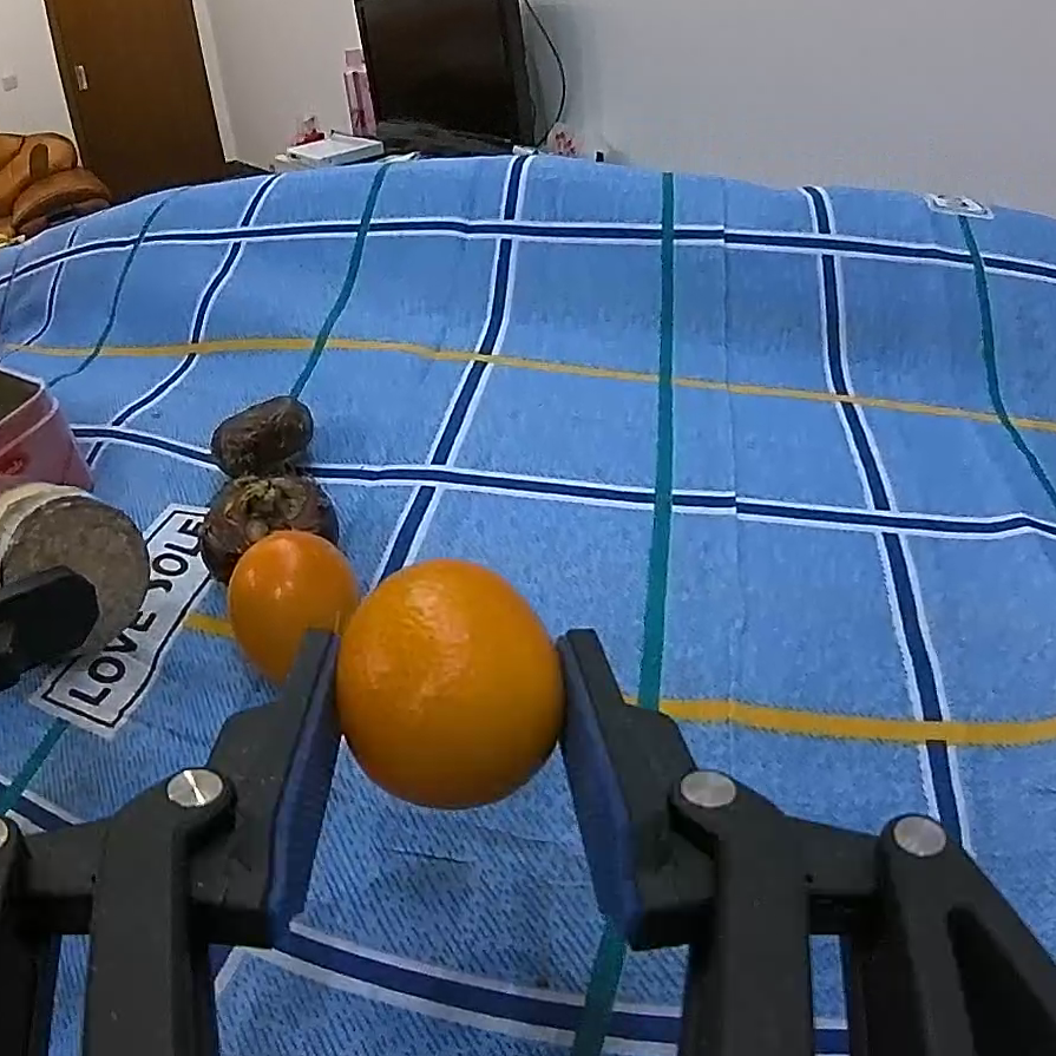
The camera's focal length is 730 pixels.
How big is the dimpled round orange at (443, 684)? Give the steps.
Physical size ≈ 3.4 cm
Edges: (336, 684), (562, 684)
Size in the image = 562 - 336 = 226 px
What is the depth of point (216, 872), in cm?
6.7
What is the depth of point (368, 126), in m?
2.322
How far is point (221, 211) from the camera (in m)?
0.401
